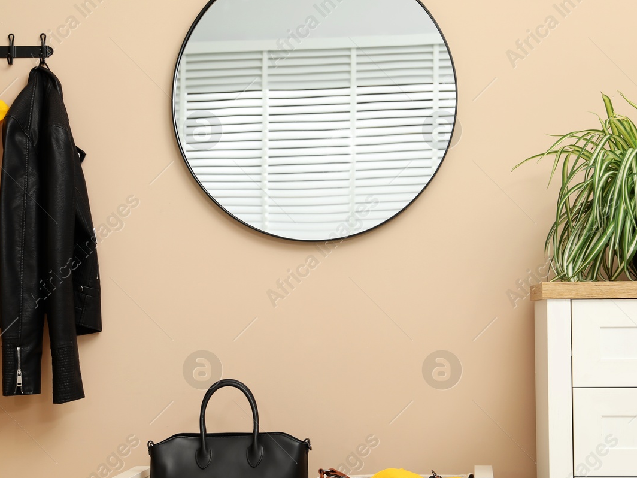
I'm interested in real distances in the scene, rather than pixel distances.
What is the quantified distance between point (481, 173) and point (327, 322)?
1.93ft

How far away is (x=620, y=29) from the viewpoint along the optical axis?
71.3 inches

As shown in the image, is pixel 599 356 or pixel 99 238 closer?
pixel 599 356

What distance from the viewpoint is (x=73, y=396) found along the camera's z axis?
1.69 m

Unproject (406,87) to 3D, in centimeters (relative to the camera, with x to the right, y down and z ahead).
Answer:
(24, -42, 183)

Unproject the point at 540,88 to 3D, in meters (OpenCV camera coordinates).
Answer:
(0.61, -0.41, 1.81)

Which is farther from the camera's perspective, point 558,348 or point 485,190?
point 485,190

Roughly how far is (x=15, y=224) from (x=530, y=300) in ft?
4.52

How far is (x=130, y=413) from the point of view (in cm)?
182

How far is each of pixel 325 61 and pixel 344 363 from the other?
2.74 ft

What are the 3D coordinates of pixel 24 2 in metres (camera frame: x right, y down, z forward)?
(-0.86, -0.69, 1.95)

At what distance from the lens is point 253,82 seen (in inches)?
73.1

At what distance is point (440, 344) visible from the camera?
5.84ft

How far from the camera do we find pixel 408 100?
183 cm

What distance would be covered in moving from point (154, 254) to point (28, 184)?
14.7 inches

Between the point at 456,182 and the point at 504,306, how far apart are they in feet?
1.19

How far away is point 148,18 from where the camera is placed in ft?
6.30

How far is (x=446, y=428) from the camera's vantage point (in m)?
1.76

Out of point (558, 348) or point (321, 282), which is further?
point (321, 282)

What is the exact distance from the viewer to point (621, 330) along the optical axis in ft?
4.62

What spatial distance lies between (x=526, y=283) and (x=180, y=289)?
37.4 inches
